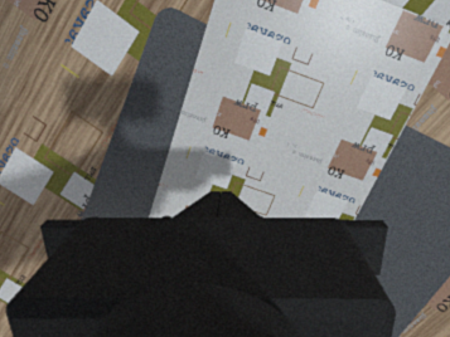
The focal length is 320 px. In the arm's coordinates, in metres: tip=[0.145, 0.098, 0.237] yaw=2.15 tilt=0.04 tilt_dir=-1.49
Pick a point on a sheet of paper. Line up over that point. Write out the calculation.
Sheet of paper: at (296, 92)
Where the gripper would land: (234, 126)
Error right in the image ≈ 0.059 m
Error up in the image ≈ 0.034 m
Image right, in the arm's axes = (cos(yaw), sin(yaw)) = (cos(2.15), sin(2.15)) = (-0.547, 0.837)
Image up, in the arm's axes = (-sin(yaw), cos(yaw)) = (-0.837, -0.547)
Move = error right × image right + error up × image up = 0.059 × (-0.547, 0.837) + 0.034 × (-0.837, -0.547) = (-0.061, 0.031) m
Goal = tip + move = (0.145, 0.098) + (-0.061, 0.031) = (0.084, 0.129) m
Length of the move = √((-0.061)² + 0.031²) = 0.068 m
Lined up to begin with (within 0.02 m)? 0.068 ≥ 0.02, so no
